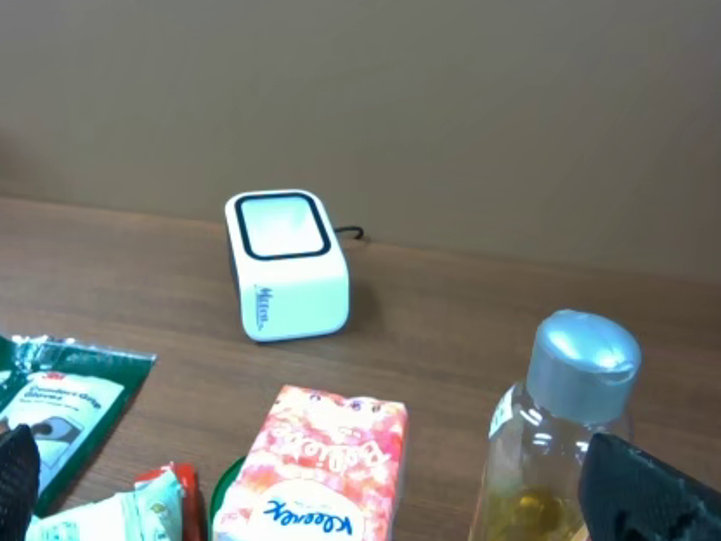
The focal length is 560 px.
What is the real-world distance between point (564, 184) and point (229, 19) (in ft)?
1.250

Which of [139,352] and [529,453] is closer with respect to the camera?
[529,453]

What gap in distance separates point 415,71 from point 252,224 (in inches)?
9.10

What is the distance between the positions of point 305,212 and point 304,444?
0.315m

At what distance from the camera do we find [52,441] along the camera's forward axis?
313mm

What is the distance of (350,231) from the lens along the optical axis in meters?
0.645

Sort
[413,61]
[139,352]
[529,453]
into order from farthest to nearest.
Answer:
[413,61] > [139,352] > [529,453]

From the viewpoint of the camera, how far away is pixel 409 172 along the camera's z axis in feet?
1.983

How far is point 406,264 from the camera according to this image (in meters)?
0.597

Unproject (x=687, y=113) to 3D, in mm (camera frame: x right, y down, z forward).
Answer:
(299, -145, 538)

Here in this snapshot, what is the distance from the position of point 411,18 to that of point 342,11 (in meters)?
0.068

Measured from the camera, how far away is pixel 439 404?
0.400m

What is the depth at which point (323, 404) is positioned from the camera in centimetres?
22.1

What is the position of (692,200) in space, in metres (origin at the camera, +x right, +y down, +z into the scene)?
(0.322, -0.069, 0.573)

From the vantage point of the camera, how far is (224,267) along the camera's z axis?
22.10 inches

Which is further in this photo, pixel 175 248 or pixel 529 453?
pixel 175 248

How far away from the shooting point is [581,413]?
0.183 metres

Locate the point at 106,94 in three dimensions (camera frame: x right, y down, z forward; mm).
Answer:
(-294, -204, 618)

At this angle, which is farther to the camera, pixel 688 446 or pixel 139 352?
pixel 139 352

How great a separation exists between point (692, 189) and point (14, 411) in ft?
1.992

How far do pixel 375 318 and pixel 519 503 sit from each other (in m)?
0.303

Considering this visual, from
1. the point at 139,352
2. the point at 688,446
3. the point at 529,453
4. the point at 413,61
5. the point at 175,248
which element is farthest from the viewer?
the point at 175,248

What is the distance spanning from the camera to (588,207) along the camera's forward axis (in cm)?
59.2
